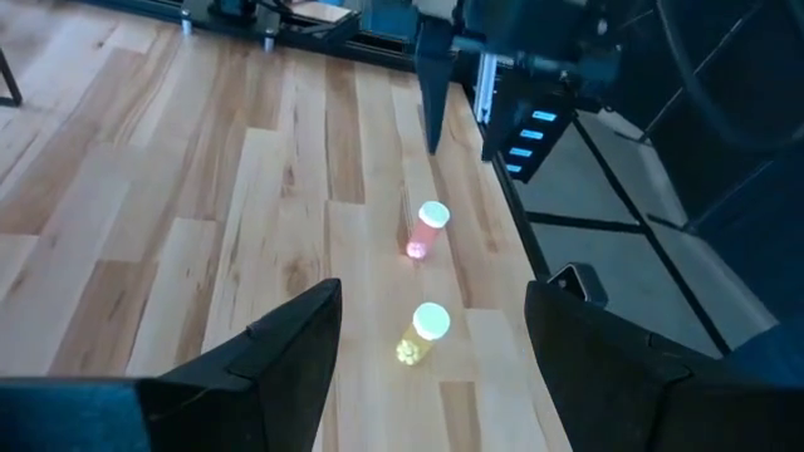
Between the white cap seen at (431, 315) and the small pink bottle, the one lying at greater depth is the small pink bottle.
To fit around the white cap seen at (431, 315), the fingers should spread 26mm.
